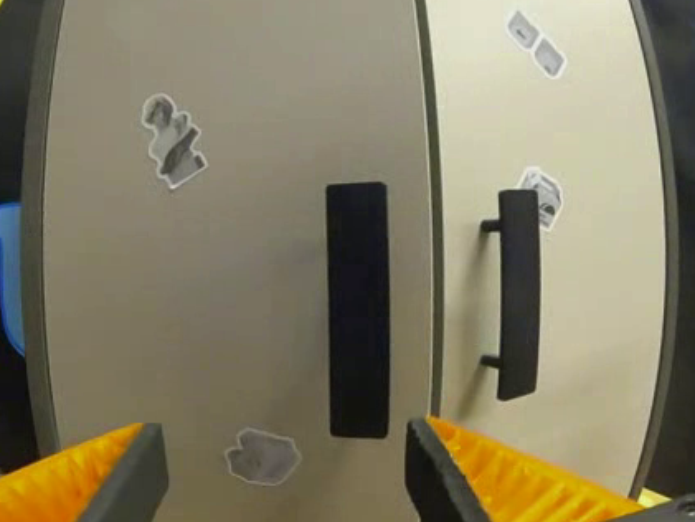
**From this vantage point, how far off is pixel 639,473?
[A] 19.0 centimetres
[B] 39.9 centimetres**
B

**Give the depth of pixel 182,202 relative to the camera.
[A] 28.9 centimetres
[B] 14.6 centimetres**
A

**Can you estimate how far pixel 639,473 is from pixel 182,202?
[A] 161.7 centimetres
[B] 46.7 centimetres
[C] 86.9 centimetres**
B

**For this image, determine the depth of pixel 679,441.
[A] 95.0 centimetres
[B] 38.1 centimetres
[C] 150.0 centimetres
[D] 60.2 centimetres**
A

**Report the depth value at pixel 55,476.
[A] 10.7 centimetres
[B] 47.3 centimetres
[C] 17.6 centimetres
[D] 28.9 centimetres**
A

